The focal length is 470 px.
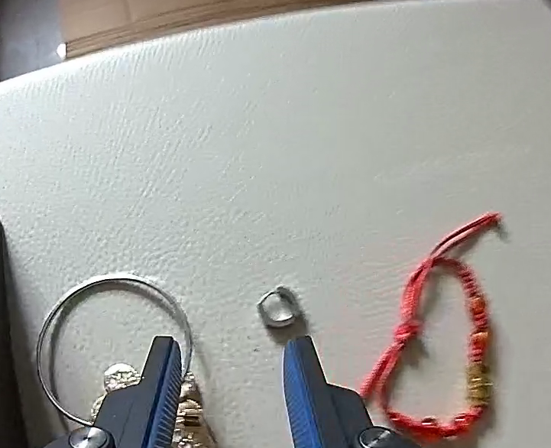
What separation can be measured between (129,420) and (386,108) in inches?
5.88

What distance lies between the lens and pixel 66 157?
6.43 inches

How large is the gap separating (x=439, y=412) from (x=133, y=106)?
15.8 cm

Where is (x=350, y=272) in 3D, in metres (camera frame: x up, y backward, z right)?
(-0.016, -0.157, 0.025)

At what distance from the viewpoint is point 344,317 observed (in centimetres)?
15.1

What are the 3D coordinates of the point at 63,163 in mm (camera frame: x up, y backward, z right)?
(23, -162, -79)

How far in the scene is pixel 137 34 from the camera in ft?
2.48

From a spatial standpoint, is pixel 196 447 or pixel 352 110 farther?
pixel 352 110

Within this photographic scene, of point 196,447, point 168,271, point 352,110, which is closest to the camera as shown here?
point 196,447

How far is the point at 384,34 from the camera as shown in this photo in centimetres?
19.6

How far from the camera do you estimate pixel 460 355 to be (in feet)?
0.49

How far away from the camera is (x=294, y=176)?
0.17 meters

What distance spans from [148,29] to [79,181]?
0.70m

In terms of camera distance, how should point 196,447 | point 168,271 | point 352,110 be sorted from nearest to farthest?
point 196,447 < point 168,271 < point 352,110

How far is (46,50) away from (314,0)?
501mm

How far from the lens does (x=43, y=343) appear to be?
13.8 centimetres

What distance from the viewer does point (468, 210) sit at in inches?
6.63

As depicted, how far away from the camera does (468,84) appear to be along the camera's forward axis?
0.19m

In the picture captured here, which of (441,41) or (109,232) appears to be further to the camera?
(441,41)

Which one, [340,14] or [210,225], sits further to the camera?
[340,14]

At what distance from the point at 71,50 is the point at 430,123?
2.444 feet

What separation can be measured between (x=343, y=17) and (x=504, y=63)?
0.08m

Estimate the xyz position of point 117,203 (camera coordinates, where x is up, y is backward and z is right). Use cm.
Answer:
(0.7, -15.8, -5.5)
